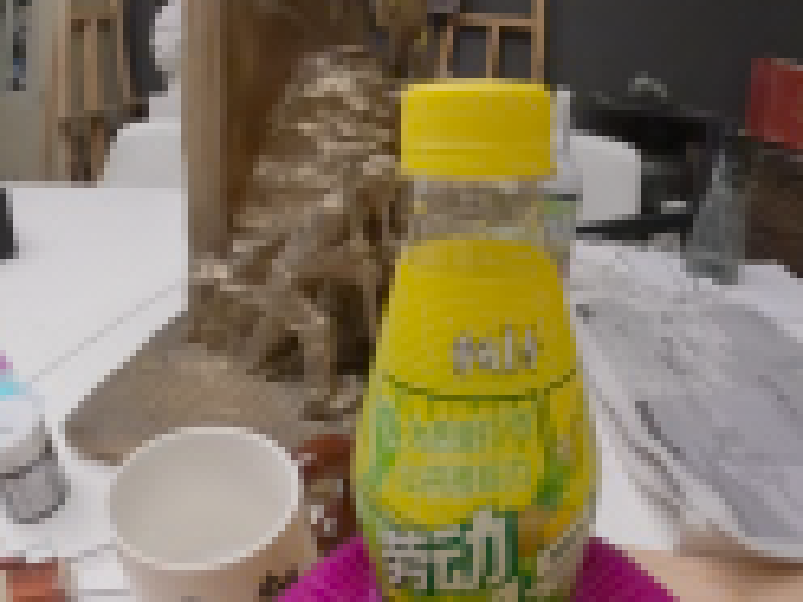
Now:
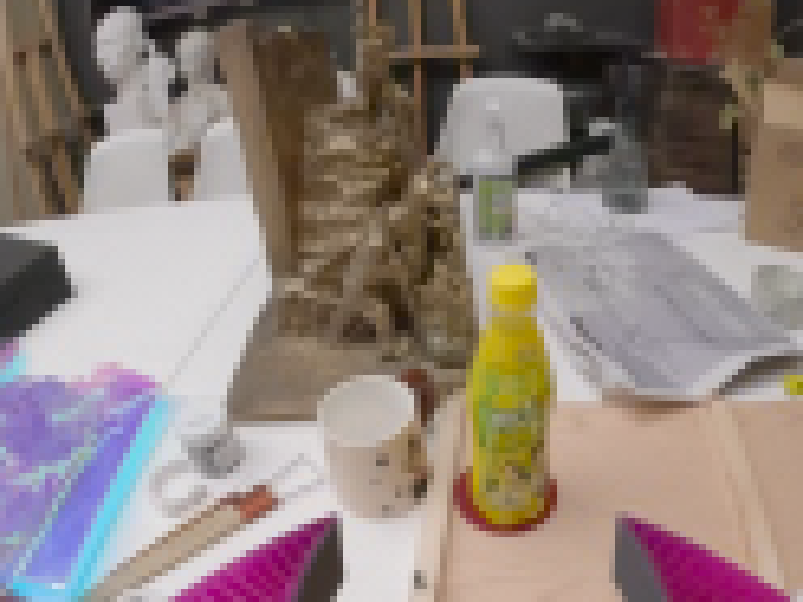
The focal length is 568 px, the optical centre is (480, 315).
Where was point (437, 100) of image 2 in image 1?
hidden
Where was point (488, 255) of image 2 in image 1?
hidden
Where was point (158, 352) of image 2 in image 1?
[51, 336]
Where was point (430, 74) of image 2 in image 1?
hidden
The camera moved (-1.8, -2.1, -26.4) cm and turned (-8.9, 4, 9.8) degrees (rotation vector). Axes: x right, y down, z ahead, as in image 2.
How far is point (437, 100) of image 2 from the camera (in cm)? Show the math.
Same point in image 1: hidden, so can't triangulate
Depth by eye ~ 241.7 cm
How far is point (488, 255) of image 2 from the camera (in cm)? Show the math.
Same point in image 1: hidden, so can't triangulate
Depth by eye ~ 87.6 cm
